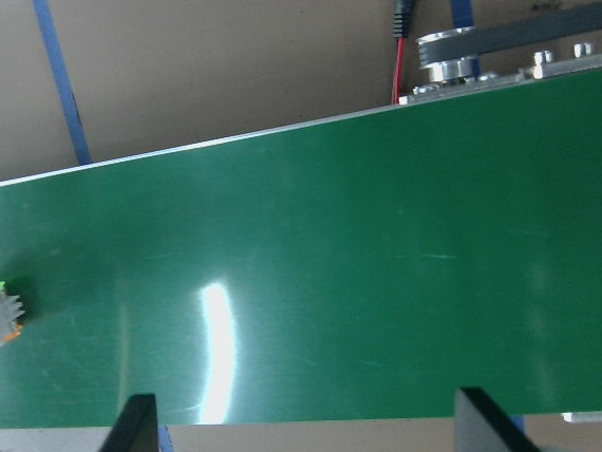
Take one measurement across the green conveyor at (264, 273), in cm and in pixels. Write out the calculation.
Physical span ≈ 14.8 cm
Opposite edges: (259, 136), (270, 421)
Span in pixels = √((270 - 259)² + (421 - 136)²) = 285 px
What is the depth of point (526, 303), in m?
0.216
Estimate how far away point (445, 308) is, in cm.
22.5
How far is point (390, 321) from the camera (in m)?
0.232
